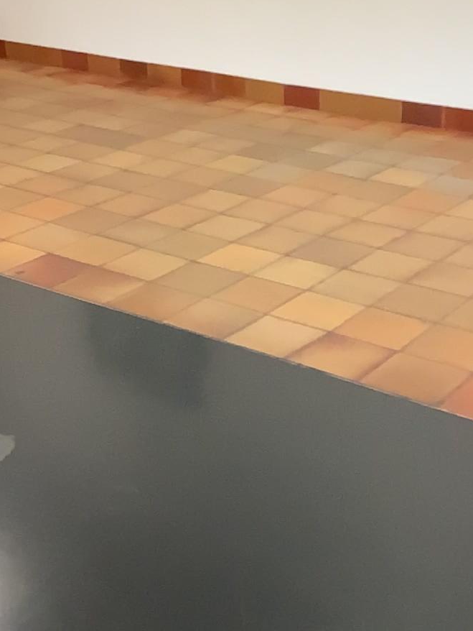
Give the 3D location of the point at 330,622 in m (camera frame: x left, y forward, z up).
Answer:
(-0.19, 2.31, -0.62)

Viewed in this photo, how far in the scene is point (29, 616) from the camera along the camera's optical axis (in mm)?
2317

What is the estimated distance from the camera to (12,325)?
144 inches

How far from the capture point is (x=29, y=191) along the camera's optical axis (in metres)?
4.91

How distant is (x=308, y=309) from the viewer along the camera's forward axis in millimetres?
3749

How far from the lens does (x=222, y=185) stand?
16.3 feet

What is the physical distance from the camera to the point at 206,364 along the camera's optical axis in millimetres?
3396

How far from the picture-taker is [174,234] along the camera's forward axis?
4422mm

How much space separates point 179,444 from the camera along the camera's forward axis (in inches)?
117

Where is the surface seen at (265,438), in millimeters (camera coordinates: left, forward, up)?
(-76, 2991, -323)

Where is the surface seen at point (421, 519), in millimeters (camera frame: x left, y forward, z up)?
(-427, 2642, -471)

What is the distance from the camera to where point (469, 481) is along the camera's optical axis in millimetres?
2792
